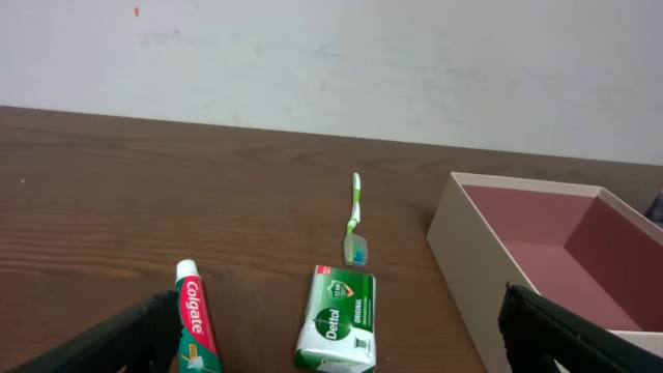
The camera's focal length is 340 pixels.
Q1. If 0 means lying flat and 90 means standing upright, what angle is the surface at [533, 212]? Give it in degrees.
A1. Approximately 89°

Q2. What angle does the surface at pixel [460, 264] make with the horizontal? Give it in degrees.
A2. Approximately 86°

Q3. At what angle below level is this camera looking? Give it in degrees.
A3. Approximately 31°

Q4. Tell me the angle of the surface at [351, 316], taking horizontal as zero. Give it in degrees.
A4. Approximately 2°

